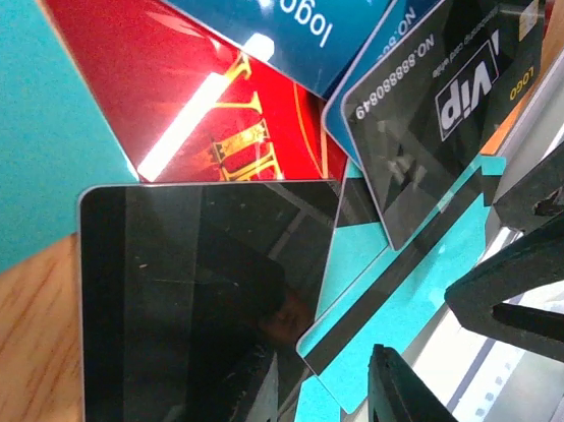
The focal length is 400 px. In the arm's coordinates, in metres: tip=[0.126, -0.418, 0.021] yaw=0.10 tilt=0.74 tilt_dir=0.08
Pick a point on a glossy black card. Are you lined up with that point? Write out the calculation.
Glossy black card: pixel (423, 113)
Going straight down, the gripper lands at: (294, 344)
Error right in the image ≈ 0.039 m
Error up in the image ≈ 0.053 m
Image right, in the arm's axes = (cos(yaw), sin(yaw)) = (cos(0.10), sin(0.10)) = (0.995, 0.100)
Image up, in the arm's axes = (-sin(yaw), cos(yaw)) = (-0.100, 0.995)
Move = error right * image right + error up * image up = 0.039 * (0.995, 0.100) + 0.053 * (-0.100, 0.995) = (0.034, 0.057) m
New position = tip + move = (0.126, -0.418) + (0.034, 0.057) = (0.160, -0.361) m
Length of the move = sqrt(0.034^2 + 0.057^2) = 0.066 m
Lined up (within 0.02 m)? 0.066 >= 0.02, so no
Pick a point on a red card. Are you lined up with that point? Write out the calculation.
Red card: pixel (199, 112)
Going straight down, the gripper lands at: (294, 344)
Error right in the image ≈ -0.018 m
Error up in the image ≈ 0.060 m
Image right, in the arm's axes = (cos(yaw), sin(yaw)) = (cos(0.10), sin(0.10)) = (0.995, 0.100)
Image up, in the arm's axes = (-sin(yaw), cos(yaw)) = (-0.100, 0.995)
Move = error right * image right + error up * image up = -0.018 * (0.995, 0.100) + 0.060 * (-0.100, 0.995) = (-0.024, 0.058) m
New position = tip + move = (0.126, -0.418) + (-0.024, 0.058) = (0.102, -0.360) m
Length of the move = sqrt((-0.024)^2 + 0.058^2) = 0.063 m
Lined up (within 0.02 m)? 0.063 >= 0.02, so no
